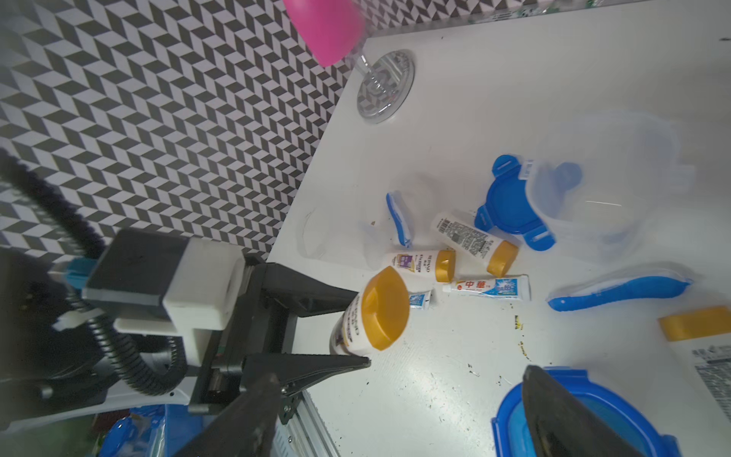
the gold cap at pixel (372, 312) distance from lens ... 14.8 centimetres
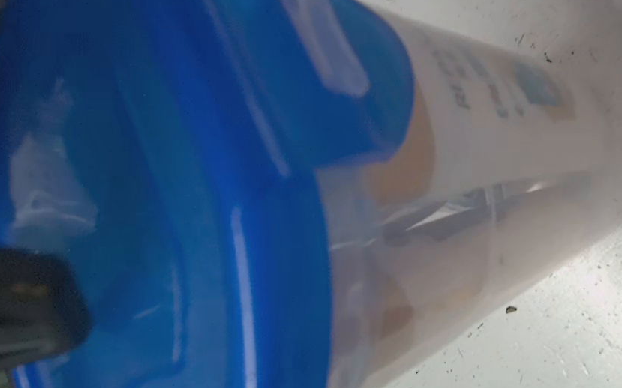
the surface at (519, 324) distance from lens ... 18.6 centimetres
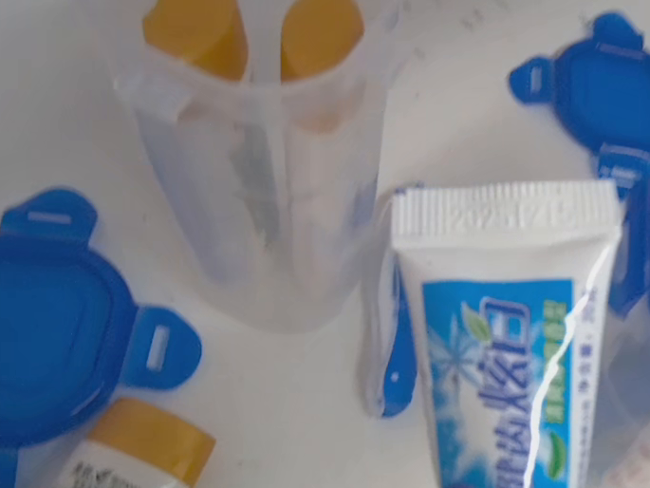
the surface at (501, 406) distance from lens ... 7.5 centimetres
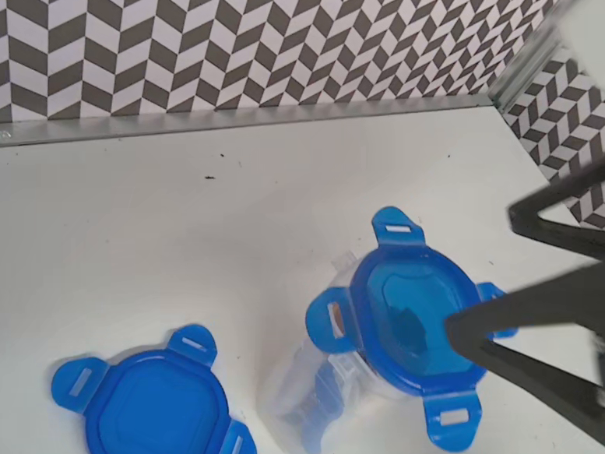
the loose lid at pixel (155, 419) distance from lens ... 33.9 centimetres
